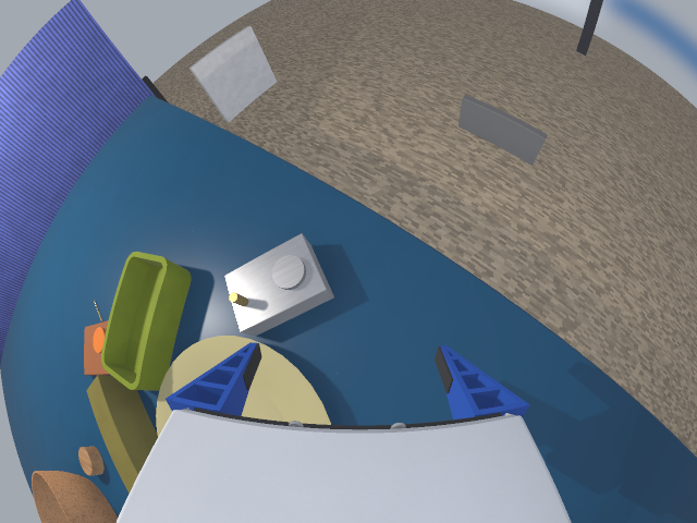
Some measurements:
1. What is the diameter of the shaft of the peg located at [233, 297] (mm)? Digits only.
9
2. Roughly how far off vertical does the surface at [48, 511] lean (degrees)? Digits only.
3
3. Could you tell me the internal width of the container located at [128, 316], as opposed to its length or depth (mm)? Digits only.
81
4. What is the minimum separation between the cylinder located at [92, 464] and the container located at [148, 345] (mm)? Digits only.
182
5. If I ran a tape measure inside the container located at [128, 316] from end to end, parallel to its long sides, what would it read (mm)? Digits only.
148
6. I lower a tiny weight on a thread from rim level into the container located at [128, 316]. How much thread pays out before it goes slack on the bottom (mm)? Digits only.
38
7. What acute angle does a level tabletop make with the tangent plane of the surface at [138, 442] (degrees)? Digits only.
90
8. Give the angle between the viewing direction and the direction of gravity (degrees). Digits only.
23
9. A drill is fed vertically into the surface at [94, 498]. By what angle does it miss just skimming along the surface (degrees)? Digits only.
17
